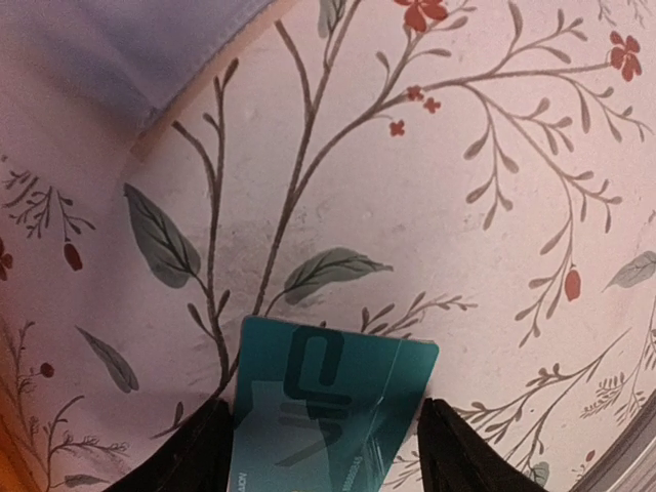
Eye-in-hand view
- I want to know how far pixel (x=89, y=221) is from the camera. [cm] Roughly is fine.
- About 8cm.
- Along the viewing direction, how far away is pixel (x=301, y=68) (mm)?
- About 73mm.
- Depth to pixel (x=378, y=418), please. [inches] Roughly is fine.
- About 4in.
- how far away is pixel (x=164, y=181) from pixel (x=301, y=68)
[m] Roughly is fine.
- About 0.04m.
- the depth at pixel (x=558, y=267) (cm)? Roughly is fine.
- About 9cm.
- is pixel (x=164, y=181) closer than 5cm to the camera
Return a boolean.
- False
